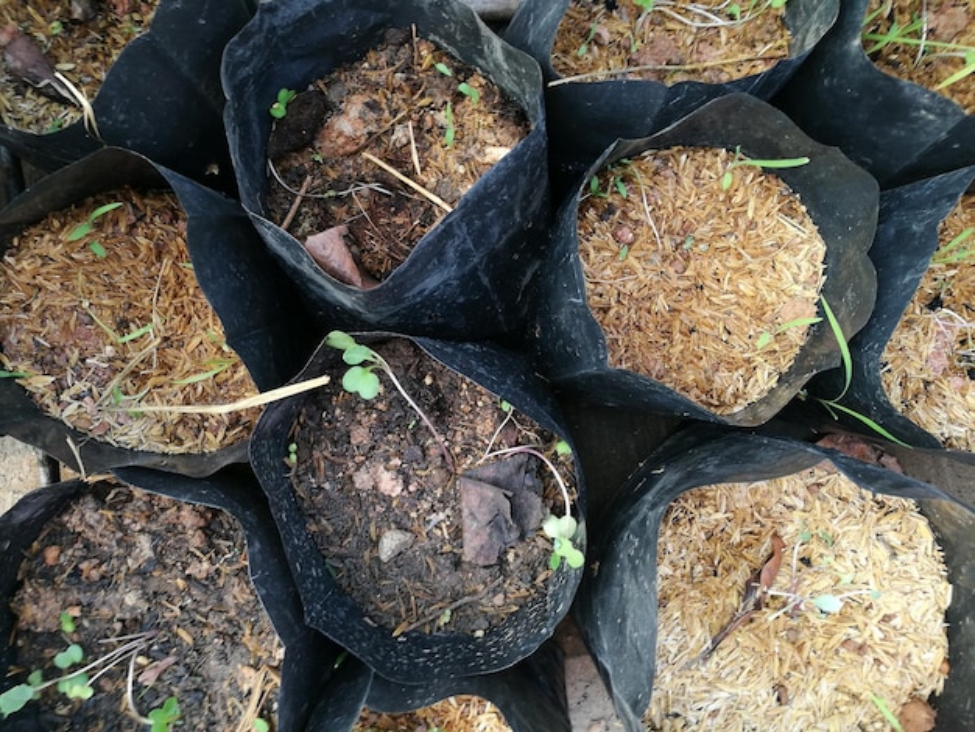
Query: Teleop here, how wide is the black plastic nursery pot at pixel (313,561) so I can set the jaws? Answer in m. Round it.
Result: Approx. 0.12 m
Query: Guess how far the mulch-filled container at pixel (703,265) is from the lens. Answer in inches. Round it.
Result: Approx. 14 in
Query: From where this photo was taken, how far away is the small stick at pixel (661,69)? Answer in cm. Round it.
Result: Approx. 35 cm
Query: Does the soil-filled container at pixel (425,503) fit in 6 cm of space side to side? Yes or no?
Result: No
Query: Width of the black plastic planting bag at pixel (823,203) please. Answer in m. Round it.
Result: Approx. 0.13 m
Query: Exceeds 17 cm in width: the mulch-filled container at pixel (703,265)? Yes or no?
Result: No
